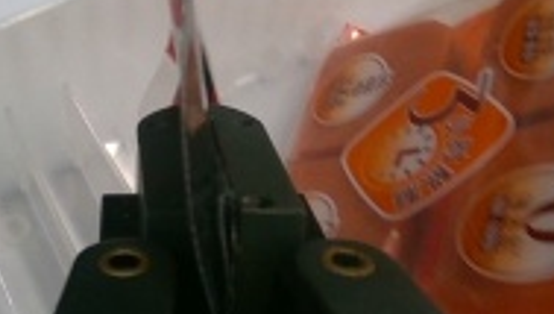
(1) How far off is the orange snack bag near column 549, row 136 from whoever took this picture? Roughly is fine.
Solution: 8 inches
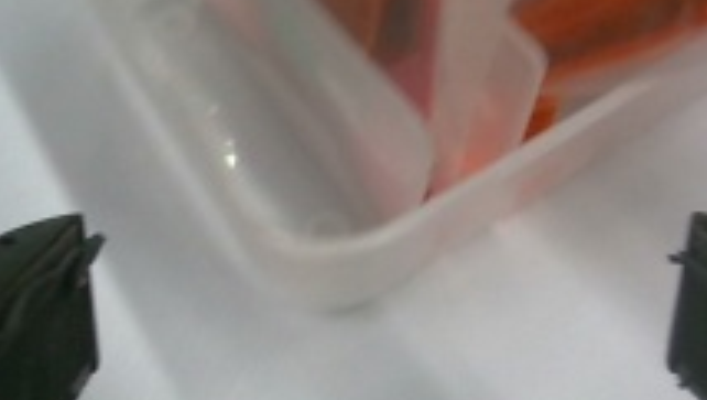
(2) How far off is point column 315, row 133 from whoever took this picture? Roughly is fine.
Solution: 8 inches
